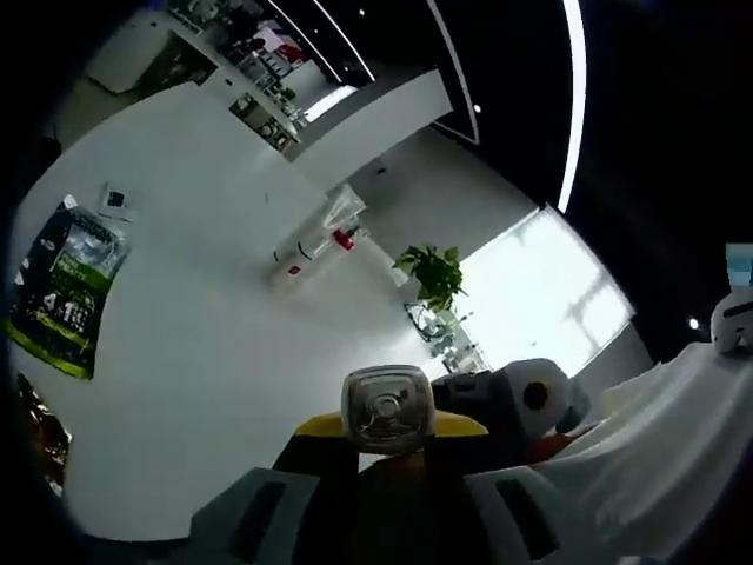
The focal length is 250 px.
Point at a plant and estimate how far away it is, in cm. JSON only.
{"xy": [438, 273], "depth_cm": 125.6}
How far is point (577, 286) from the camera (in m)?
2.29
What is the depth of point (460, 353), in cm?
162.6
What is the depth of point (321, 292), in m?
0.50
